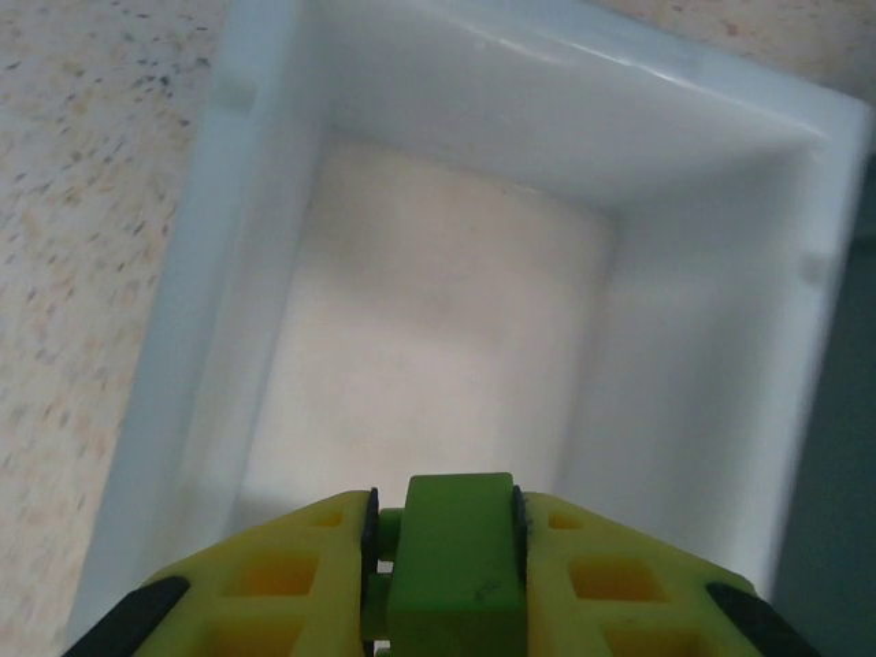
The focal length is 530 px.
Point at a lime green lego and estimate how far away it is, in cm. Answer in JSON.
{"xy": [457, 596], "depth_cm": 6.8}
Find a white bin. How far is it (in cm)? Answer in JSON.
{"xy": [619, 352], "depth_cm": 17.0}
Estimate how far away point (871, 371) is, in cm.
14.2
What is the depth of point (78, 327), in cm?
15.2
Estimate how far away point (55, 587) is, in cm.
15.2
